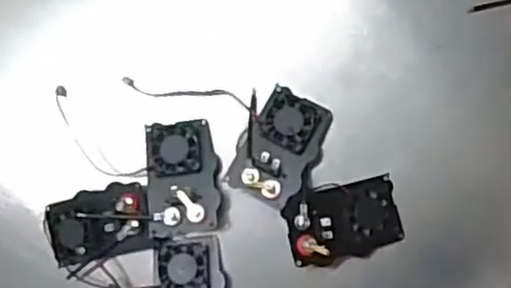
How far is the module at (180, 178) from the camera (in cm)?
55.1
